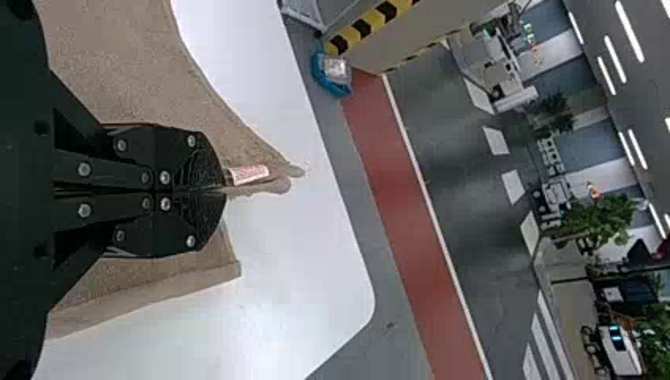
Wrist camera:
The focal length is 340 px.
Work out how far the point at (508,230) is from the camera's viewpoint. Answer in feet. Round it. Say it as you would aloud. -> seventeen feet
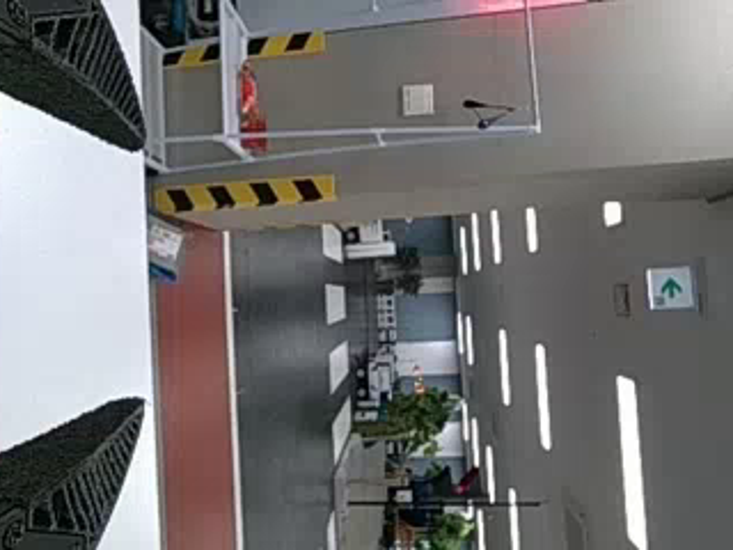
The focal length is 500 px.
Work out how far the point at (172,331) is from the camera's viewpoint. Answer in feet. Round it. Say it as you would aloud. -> eight feet
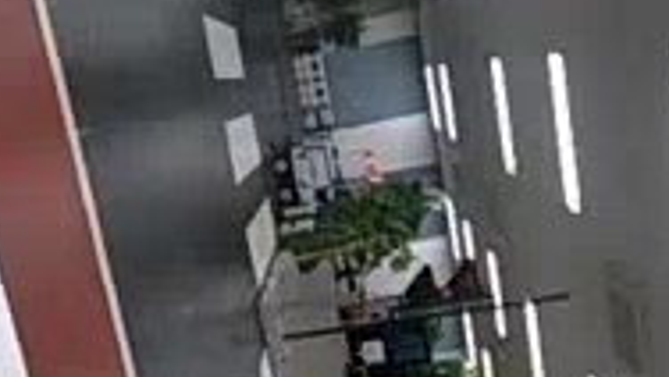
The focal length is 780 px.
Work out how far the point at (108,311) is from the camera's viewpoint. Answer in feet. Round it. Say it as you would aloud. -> eleven feet
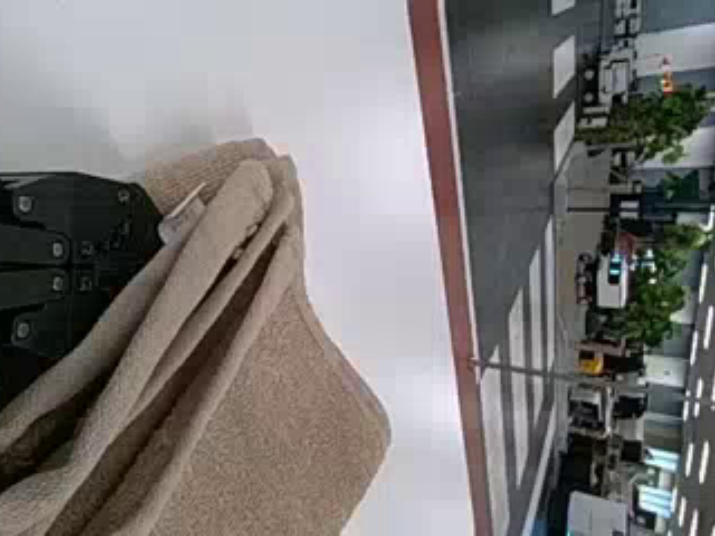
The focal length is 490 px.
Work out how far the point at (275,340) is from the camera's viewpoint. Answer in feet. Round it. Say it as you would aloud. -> one foot
